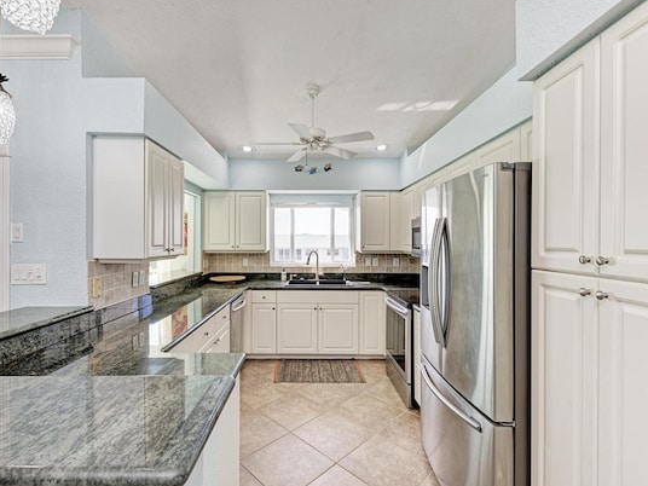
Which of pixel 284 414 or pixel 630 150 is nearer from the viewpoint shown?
pixel 630 150

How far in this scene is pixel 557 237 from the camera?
1.39 m

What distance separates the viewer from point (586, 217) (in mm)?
1240

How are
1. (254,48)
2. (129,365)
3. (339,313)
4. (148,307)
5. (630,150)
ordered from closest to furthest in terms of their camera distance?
(630,150) → (129,365) → (254,48) → (148,307) → (339,313)

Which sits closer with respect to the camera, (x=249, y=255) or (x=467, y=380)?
(x=467, y=380)

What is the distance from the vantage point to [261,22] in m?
1.83

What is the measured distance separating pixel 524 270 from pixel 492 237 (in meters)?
0.20

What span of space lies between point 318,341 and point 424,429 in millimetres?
1974

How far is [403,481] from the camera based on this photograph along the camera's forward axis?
207 cm

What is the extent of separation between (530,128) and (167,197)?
2286 mm

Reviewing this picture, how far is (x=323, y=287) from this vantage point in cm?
412

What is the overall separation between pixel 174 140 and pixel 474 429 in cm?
256

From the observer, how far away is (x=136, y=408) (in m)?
0.79

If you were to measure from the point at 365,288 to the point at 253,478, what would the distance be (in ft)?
8.06

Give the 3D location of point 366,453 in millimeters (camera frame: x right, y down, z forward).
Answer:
(285, 1444, 2317)

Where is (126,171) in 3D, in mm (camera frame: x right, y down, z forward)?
(-1188, -432, 1899)

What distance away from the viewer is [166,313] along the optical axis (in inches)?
94.5

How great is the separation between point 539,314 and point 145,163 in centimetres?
220

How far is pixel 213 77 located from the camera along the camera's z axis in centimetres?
242

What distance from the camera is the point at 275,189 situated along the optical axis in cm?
455

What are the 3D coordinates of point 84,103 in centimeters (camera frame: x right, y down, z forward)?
(-138, -80, 179)

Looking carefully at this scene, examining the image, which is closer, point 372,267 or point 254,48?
point 254,48

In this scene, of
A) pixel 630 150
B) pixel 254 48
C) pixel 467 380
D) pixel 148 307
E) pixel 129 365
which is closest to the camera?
pixel 630 150
